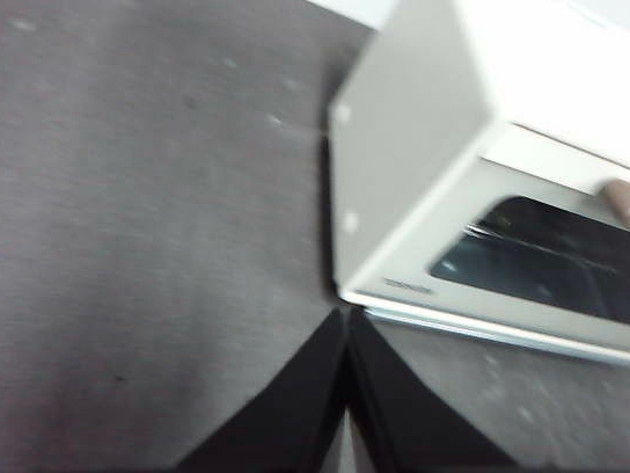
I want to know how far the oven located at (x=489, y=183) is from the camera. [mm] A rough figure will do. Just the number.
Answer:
285
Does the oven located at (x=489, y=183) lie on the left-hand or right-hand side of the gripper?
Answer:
right
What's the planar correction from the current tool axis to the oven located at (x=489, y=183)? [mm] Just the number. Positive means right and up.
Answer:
[76, -23]
